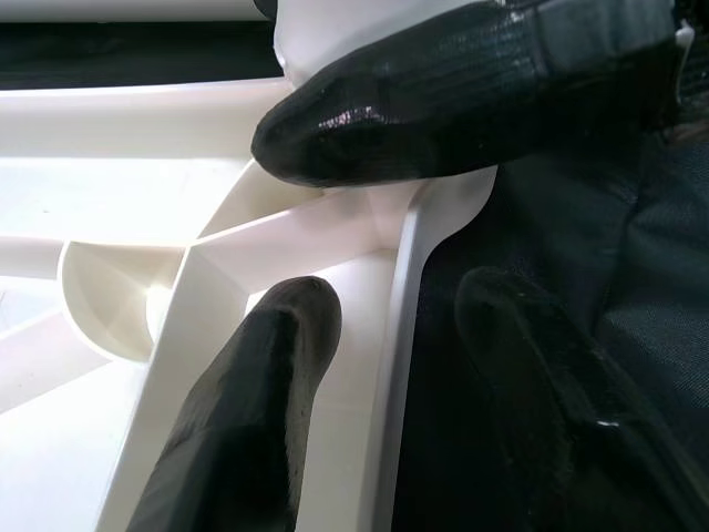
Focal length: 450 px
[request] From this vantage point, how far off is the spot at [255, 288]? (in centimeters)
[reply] 14.9
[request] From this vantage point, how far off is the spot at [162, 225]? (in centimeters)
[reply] 16.7
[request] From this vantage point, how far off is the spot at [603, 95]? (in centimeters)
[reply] 6.6
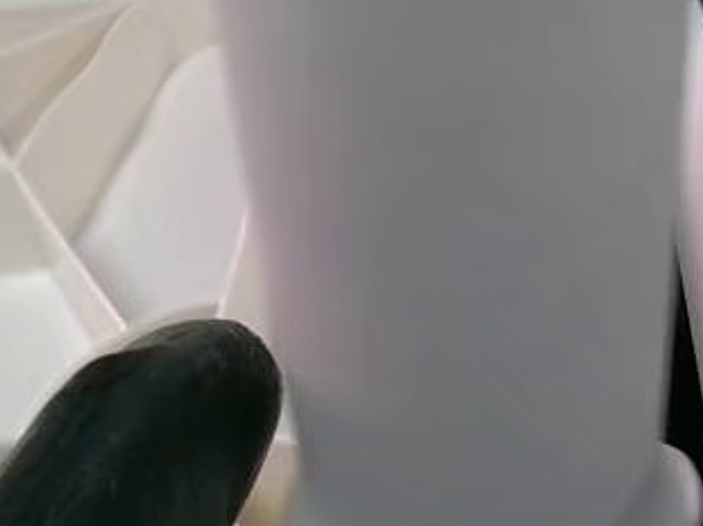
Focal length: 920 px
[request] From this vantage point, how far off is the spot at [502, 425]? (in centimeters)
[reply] 8.4
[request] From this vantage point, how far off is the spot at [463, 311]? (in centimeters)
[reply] 7.9
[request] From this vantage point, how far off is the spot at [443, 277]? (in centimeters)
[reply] 7.8
